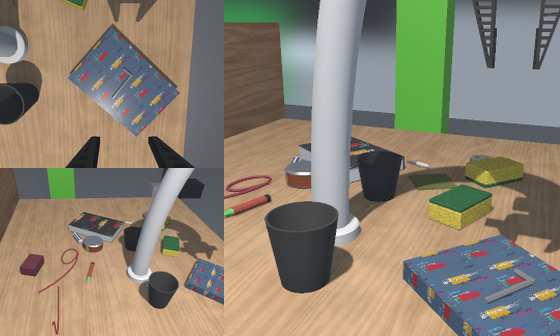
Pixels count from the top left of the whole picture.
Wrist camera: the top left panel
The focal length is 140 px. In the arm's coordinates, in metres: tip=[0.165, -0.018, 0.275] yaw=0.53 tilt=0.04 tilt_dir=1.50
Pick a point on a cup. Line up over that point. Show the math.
Cup: at (15, 102)
Spot straight below the gripper: (113, 84)
Offset right in the picture ≈ -0.259 m
Offset up in the picture ≈ -0.049 m
Picture right, in the arm's axes = (cos(yaw), sin(yaw)) = (cos(0.53), sin(0.53)) = (0.863, 0.506)
Picture up, in the arm's axes = (-sin(yaw), cos(yaw)) = (-0.506, 0.863)
Move = offset right × picture right + offset up × picture up = -0.259 × (0.863, 0.506) + (-0.049) × (-0.506, 0.863) = (-0.199, -0.173) m
Target = tip + move = (0.165, -0.018) + (-0.199, -0.173) = (-0.034, -0.191) m
Length of the move = √((-0.199)² + (-0.173)²) = 0.264 m
Lined up already (within 0.02 m)? 0.264 ≥ 0.02, so no
